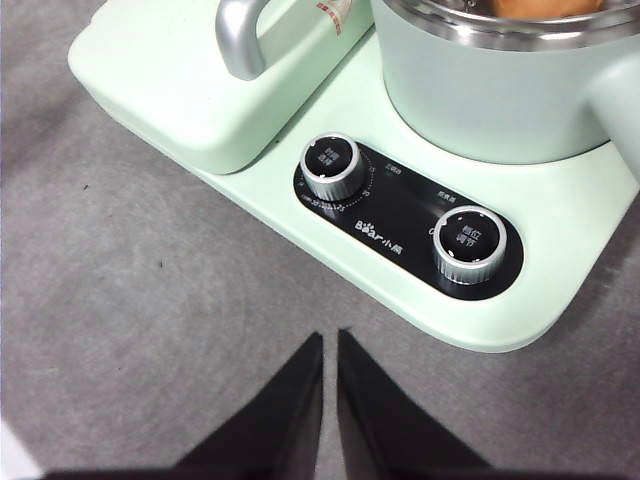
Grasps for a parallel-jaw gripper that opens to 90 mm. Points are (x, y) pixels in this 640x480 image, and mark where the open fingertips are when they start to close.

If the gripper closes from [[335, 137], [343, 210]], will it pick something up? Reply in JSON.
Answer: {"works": true}

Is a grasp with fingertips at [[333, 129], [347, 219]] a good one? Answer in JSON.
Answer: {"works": true}

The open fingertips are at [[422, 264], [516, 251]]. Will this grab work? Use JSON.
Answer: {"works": true}

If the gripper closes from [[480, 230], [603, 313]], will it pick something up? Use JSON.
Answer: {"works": false, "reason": "finger_hits_object"}

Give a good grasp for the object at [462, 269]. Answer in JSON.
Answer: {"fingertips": [[411, 240], [526, 260]]}

